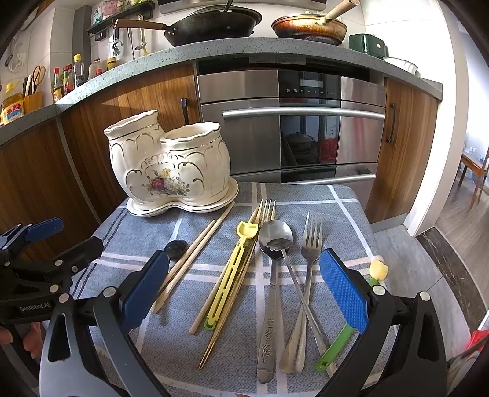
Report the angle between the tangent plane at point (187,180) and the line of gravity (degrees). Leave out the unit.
2
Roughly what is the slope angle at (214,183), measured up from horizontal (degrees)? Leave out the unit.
78
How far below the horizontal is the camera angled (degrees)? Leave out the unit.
35
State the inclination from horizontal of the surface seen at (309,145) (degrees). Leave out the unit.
90
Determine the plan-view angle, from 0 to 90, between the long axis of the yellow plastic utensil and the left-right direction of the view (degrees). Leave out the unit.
73
